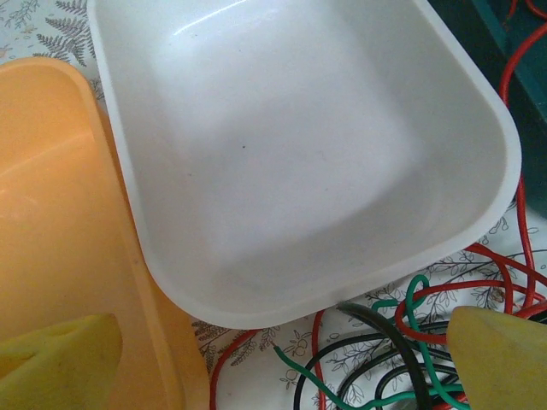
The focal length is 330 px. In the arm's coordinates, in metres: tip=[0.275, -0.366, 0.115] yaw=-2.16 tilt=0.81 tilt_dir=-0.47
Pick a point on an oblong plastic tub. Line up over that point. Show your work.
Oblong plastic tub: pixel (73, 264)
Spot straight below the gripper: (293, 327)
Offset right in the picture ≈ -0.147 m
Offset up in the picture ≈ 0.040 m
Picture right, in the arm's axes = (cos(yaw), sin(yaw)) = (cos(-2.16), sin(-2.16)) = (-0.556, -0.831)
Picture up, in the arm's axes = (-sin(yaw), cos(yaw)) = (0.831, -0.556)
Move = offset right × picture right + offset up × picture up = -0.147 × (-0.556, -0.831) + 0.040 × (0.831, -0.556) = (0.115, 0.100) m
New position = tip + move = (0.275, -0.366) + (0.115, 0.100) = (0.390, -0.266) m
Length of the move = √(0.115² + 0.100²) = 0.152 m
Lined up to begin with (within 0.02 m)? 0.152 ≥ 0.02, so no
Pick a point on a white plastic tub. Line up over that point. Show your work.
White plastic tub: pixel (316, 149)
Spot straight below the gripper: (293, 327)
Offset right in the picture ≈ 0.013 m
Offset up in the picture ≈ 0.107 m
Picture right, in the arm's axes = (cos(yaw), sin(yaw)) = (cos(-2.16), sin(-2.16)) = (-0.556, -0.831)
Picture up, in the arm's axes = (-sin(yaw), cos(yaw)) = (0.831, -0.556)
Move = offset right × picture right + offset up × picture up = 0.013 × (-0.556, -0.831) + 0.107 × (0.831, -0.556) = (0.082, -0.070) m
New position = tip + move = (0.275, -0.366) + (0.082, -0.070) = (0.357, -0.436) m
Length of the move = √(0.082² + (-0.070)²) = 0.108 m
Lined up to begin with (within 0.02 m)? 0.108 ≥ 0.02, so no
